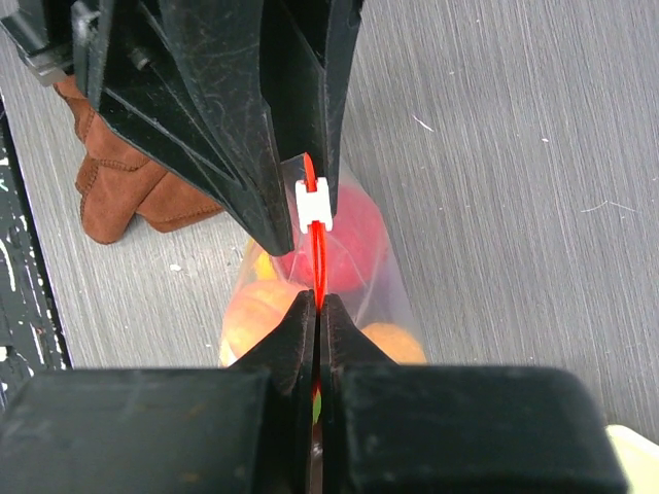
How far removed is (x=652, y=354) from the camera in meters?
0.410

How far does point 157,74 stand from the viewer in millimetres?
117

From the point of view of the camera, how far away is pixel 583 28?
390 millimetres

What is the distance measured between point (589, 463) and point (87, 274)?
42.0 centimetres

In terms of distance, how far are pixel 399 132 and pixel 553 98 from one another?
0.157 m

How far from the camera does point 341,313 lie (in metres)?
0.118

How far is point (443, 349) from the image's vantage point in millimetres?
397

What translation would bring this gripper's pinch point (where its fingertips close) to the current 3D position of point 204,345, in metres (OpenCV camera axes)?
(-0.111, 0.071, 0.234)

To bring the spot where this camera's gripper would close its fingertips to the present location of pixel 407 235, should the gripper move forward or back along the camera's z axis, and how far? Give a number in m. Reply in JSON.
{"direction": "forward", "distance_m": 0.240}

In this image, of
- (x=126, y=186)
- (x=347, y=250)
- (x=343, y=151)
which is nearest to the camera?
(x=347, y=250)

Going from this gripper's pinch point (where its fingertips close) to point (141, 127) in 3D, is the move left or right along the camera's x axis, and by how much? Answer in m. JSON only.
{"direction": "left", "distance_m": 0.059}

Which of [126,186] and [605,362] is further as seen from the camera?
[605,362]

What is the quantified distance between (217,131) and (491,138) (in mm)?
356

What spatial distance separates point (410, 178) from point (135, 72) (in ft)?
1.005

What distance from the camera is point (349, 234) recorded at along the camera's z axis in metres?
0.265

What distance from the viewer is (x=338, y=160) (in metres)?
0.145

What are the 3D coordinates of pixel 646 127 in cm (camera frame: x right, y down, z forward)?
(32.1, -12.4, 39.9)

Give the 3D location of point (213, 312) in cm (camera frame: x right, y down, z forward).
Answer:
(-10.4, 5.7, 38.2)

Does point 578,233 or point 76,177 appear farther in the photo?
point 578,233

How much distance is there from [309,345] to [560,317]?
394 mm

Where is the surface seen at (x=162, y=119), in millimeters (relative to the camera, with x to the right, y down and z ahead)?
(-48, -39, 120)

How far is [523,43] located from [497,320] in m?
0.271

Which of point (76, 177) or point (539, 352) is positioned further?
point (539, 352)

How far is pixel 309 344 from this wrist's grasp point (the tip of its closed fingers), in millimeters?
55

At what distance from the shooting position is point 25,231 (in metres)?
0.368

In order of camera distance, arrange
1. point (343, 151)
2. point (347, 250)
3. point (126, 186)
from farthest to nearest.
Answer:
point (343, 151), point (126, 186), point (347, 250)

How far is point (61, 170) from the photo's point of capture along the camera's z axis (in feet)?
1.207
